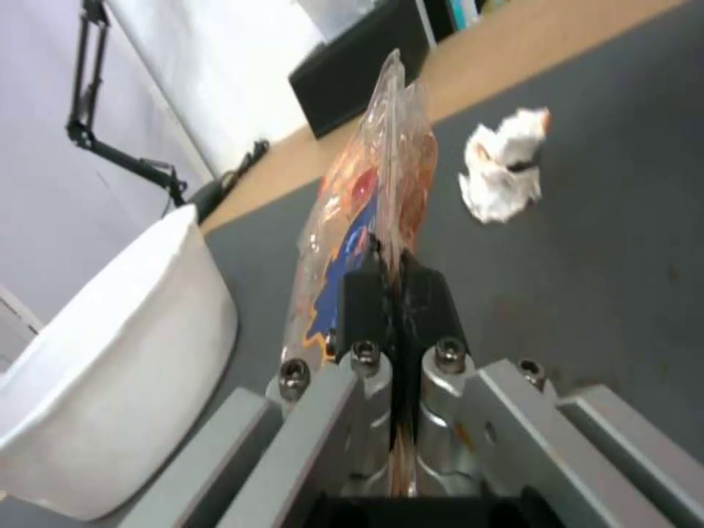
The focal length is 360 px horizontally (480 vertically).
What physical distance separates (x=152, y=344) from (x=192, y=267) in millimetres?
58

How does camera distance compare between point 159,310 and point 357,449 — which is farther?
point 159,310

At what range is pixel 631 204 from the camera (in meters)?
0.19

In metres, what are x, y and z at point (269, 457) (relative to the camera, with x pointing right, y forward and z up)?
(-0.015, 0.064, -0.026)

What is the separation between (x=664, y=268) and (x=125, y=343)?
31.3 centimetres

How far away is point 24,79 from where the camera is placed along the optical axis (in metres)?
0.88

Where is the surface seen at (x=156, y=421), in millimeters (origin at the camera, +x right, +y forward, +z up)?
(-149, 269, -89)

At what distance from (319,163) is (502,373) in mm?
513

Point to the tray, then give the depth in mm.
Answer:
(176, 337), 278 mm

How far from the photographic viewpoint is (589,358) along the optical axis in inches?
6.21

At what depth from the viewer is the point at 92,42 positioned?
0.70m

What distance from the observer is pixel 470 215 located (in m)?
0.26

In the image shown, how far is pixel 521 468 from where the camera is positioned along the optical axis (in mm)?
69

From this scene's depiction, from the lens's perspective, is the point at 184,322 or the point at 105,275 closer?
the point at 184,322

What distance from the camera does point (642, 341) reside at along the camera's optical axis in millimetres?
151

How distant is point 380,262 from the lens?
0.439 ft

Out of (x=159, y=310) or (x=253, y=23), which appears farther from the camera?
(x=253, y=23)

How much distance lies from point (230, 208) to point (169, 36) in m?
0.36
